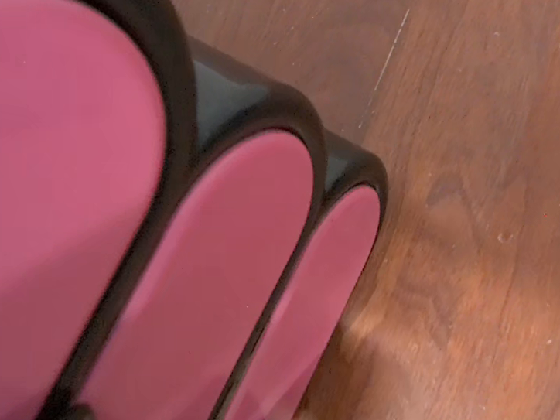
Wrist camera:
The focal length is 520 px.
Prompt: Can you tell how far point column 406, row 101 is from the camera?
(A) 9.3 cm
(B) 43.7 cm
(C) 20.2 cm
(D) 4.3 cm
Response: (C)

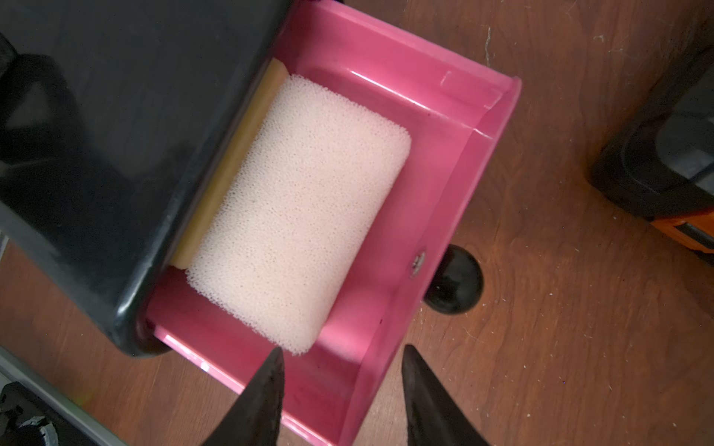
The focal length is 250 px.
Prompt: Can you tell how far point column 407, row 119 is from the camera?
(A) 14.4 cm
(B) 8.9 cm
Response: (A)

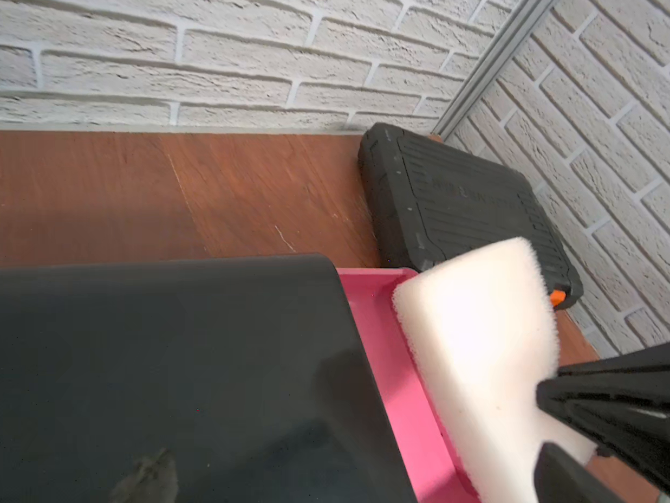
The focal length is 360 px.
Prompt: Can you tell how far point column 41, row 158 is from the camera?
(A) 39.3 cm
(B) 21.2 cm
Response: (A)

